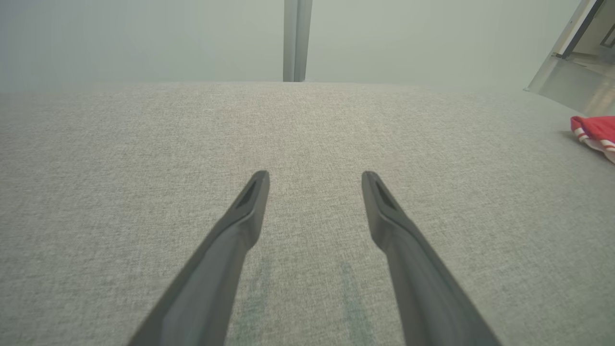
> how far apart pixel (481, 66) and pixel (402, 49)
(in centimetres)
34.3
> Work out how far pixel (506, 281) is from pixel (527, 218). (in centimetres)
7.1
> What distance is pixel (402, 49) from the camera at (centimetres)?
71.2
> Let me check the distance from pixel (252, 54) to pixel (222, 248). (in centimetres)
64.7
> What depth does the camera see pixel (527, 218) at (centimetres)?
18.0
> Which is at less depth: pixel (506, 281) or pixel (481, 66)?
pixel (506, 281)
